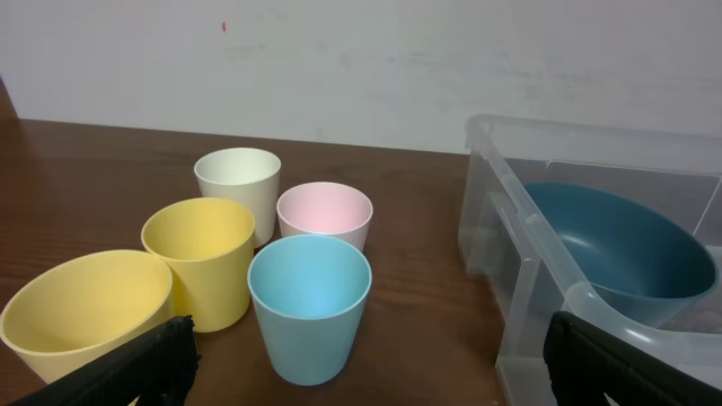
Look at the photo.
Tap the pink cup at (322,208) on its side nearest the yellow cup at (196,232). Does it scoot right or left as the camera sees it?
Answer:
Right
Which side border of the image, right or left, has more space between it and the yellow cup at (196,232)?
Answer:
Right
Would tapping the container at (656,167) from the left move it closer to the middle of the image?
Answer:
No
